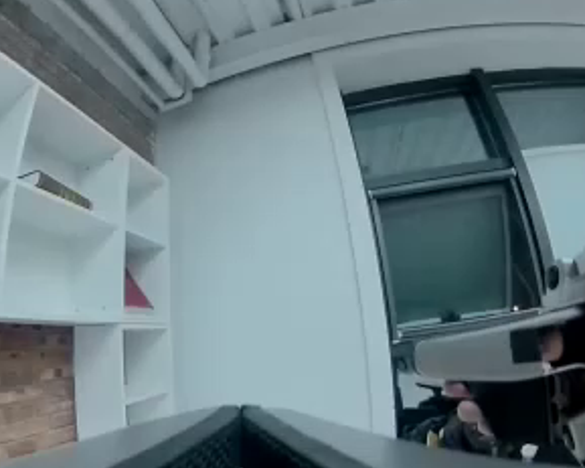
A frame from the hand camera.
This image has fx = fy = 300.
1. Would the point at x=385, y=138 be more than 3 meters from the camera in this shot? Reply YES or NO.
NO
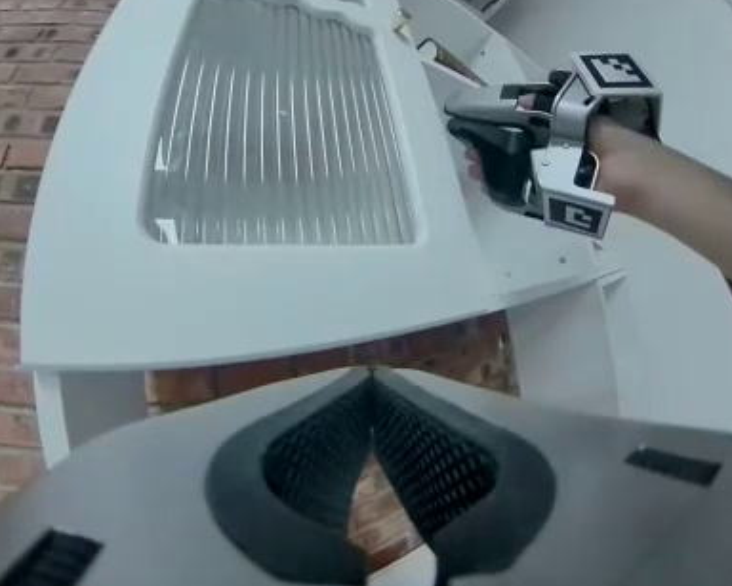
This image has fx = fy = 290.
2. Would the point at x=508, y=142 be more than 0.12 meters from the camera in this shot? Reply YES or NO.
YES
